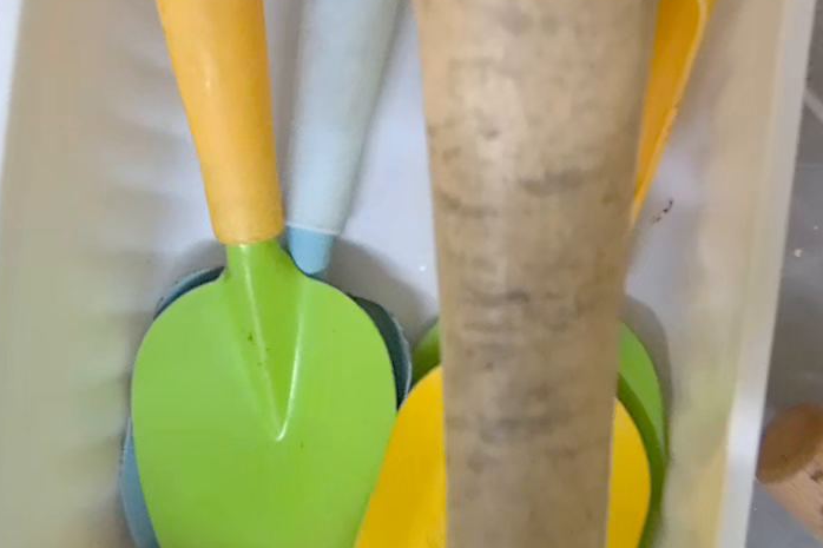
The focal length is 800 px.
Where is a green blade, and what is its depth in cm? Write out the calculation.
Location: (259, 387)
Edge pixels: (132, 422), (365, 500)
Span in the image = sqrt((365 - 132)**2 + (500 - 422)**2) = 246 px
Actual span ~ 6.5 cm
Depth = focal length * actual span / span in the image = 800 * 6.5 / 246 = 21.1 cm
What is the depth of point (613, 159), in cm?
7.1
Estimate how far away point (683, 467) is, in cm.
18.4
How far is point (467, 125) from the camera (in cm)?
6.8
